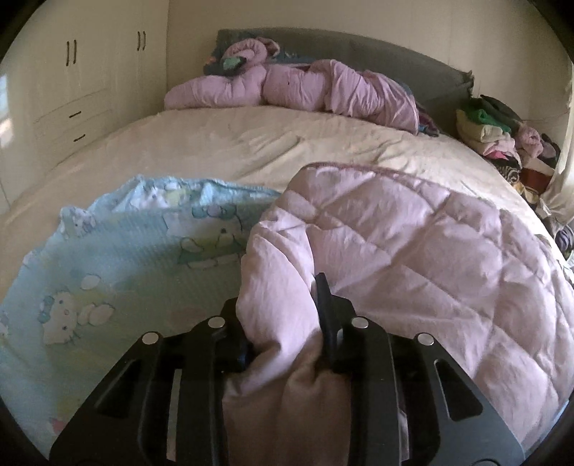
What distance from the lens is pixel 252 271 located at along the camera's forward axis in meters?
0.09

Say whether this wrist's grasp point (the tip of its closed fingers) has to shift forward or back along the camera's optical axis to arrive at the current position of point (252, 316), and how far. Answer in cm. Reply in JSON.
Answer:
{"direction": "back", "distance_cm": 5.8}

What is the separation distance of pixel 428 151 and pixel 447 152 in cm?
19.4

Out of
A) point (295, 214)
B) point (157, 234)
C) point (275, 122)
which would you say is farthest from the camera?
point (275, 122)

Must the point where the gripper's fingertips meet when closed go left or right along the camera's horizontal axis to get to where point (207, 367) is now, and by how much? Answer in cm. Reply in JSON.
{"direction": "left", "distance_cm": 2.3}

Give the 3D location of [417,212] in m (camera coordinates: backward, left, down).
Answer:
(-0.136, -0.092, -0.011)

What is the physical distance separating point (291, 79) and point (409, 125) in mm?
601

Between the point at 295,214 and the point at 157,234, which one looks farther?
the point at 157,234

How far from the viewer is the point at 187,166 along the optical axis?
0.42 meters

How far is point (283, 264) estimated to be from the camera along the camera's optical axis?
0.09m

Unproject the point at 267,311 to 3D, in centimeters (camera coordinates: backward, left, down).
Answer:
(-7.3, 0.7, 2.9)

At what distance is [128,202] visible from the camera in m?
0.27

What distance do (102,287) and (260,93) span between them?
108.1 centimetres

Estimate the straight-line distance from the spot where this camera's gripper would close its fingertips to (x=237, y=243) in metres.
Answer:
0.11

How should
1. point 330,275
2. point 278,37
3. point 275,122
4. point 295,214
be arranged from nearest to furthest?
1. point 330,275
2. point 295,214
3. point 275,122
4. point 278,37

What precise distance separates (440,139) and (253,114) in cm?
100.1

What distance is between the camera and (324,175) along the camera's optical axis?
0.17 metres

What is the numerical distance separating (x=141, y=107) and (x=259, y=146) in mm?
1979

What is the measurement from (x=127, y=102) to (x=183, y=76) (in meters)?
0.65

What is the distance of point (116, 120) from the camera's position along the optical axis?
4.381 ft

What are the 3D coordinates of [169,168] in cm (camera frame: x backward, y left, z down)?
(-41.6, 25.2, -12.8)

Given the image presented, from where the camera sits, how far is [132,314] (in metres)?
0.15

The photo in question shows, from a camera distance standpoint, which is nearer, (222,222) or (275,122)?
(222,222)

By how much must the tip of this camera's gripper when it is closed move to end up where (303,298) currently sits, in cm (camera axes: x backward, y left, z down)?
(4.8, -0.7, -0.8)

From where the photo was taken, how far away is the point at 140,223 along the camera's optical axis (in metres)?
0.23

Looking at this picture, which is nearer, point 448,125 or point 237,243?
point 237,243

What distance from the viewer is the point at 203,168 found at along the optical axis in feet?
1.36
